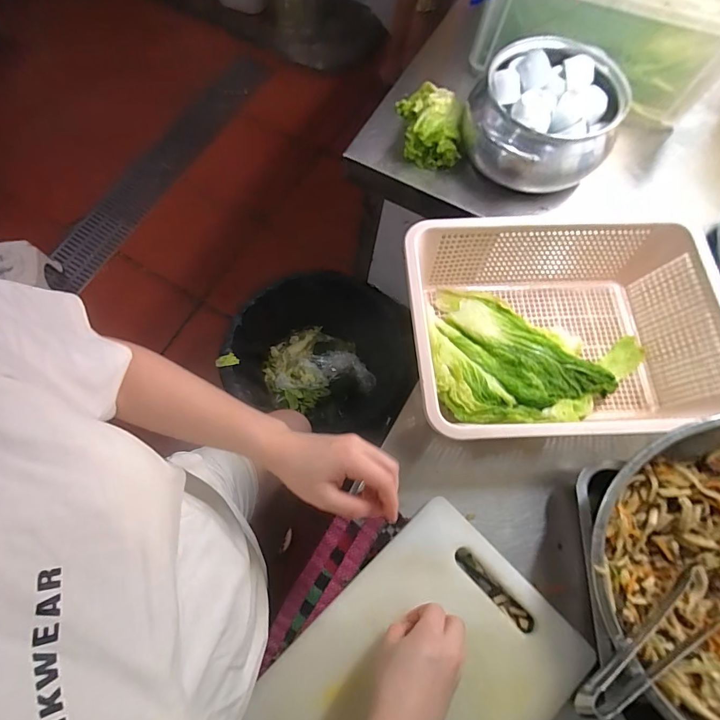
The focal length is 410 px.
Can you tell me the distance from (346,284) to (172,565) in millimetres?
890

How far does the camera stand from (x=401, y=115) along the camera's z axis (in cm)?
73.8

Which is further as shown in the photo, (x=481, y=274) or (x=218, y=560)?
(x=481, y=274)

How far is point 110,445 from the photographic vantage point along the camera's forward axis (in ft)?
0.698

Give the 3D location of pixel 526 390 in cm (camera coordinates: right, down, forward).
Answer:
(19.0, 3.9, 51.2)

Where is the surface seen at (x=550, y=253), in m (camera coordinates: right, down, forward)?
(0.228, -0.128, 0.551)

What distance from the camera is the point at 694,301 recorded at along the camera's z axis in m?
0.518

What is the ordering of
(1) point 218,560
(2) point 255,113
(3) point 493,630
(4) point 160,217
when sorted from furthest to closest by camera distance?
(2) point 255,113, (4) point 160,217, (3) point 493,630, (1) point 218,560

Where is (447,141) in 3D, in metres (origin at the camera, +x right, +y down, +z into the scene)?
(0.123, -0.324, 0.669)

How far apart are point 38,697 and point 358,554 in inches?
12.99

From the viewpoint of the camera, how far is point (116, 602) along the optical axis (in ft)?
0.604

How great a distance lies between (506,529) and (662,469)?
0.527ft

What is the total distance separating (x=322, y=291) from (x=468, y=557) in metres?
0.780

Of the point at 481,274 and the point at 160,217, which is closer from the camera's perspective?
the point at 481,274

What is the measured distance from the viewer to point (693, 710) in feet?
1.215

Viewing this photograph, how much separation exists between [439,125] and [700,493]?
579 mm

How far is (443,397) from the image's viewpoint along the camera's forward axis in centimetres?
48.1

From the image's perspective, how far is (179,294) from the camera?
1.476 m

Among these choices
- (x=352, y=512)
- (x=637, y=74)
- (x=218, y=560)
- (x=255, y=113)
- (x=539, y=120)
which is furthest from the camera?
(x=255, y=113)

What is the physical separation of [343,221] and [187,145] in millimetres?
781

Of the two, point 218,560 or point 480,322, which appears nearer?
point 218,560

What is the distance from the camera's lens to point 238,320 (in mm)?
957

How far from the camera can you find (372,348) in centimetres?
118.0
